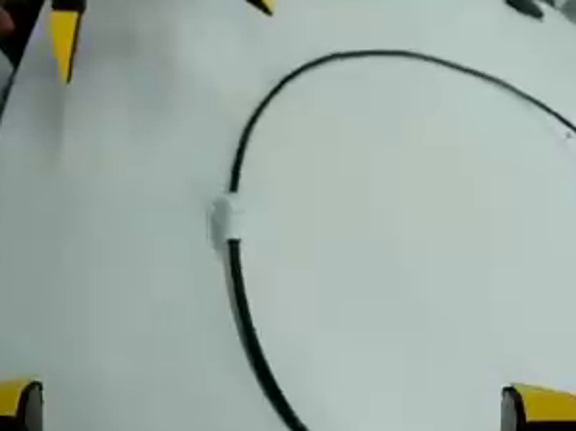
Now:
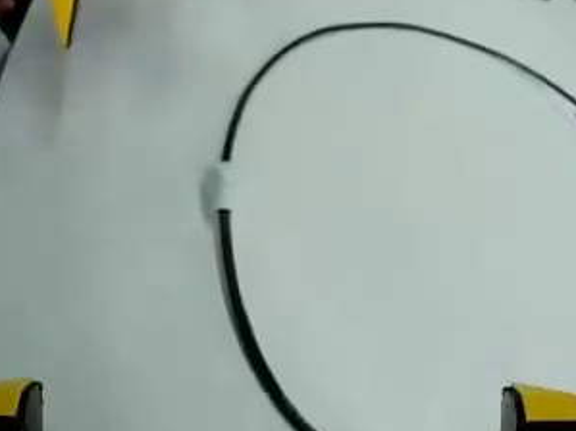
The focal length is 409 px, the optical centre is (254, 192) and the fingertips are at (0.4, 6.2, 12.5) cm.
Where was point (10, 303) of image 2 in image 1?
[19, 323]
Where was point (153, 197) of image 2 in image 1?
[161, 224]
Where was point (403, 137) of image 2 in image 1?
[403, 164]
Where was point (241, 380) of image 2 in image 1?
[248, 395]
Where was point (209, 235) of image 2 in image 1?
[218, 264]
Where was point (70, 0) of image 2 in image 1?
[70, 36]
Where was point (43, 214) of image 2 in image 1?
[51, 239]
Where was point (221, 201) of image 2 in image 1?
[230, 230]
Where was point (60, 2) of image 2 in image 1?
[60, 38]
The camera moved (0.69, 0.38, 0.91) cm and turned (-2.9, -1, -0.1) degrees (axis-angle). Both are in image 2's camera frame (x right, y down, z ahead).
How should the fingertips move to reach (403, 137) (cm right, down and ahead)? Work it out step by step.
Same point in image 1: (403, 164)
Lens distortion: small
Without the rotation = (403, 164) rotated by (2.9, 1, 0.1) degrees = (412, 143)
Parallax in x = 412 - 403 = 9 px, too small to triangulate
Depth ≈ 30.3 cm
Right of the camera ≈ 11.6 cm
Down from the camera ≈ -4.3 cm
From the fingertips = (right, down, depth) - fingertips = (11.6, -4.3, 30.3) - (0.4, 6.2, 12.5) = (11.2, -10.5, 17.8) cm
Is that point where the fingertips would close? no
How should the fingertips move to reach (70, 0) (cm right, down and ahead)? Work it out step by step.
Same point in image 1: (70, 36)
Lens distortion: too large to triangulate
Depth ≈ 21.6 cm
Right of the camera ≈ -11.5 cm
Down from the camera ≈ -12.0 cm
From the fingertips = (right, down, depth) - fingertips = (-11.5, -12.0, 21.6) - (0.4, 6.2, 12.5) = (-11.9, -18.2, 9.1) cm
Is that point where the fingertips would close? no
